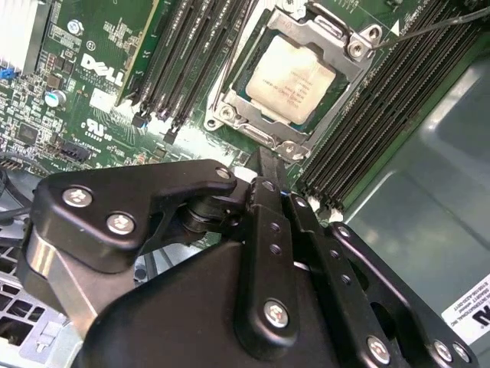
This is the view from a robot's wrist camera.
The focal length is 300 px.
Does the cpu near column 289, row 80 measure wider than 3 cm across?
Yes

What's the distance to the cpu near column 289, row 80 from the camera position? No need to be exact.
I'd estimate 18 cm.

